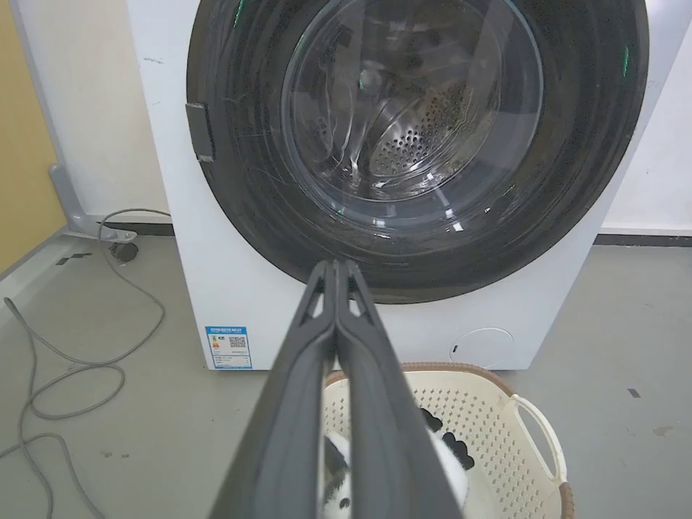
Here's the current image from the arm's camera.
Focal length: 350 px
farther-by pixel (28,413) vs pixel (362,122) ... 6 inches
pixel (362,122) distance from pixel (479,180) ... 7 inches
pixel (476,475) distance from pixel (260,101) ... 24 inches
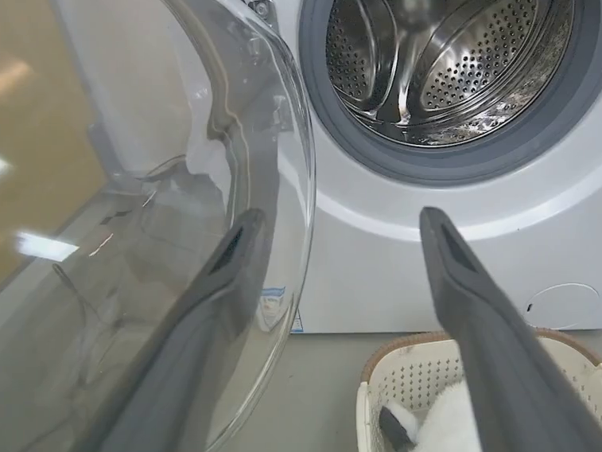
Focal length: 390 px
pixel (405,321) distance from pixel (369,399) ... 8 inches
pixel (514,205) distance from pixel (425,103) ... 15 inches
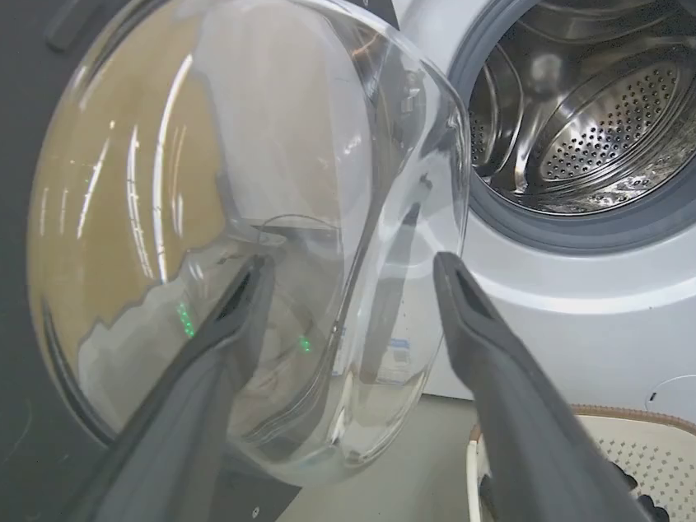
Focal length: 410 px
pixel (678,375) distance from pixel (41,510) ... 28 inches
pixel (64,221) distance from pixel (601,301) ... 23 inches
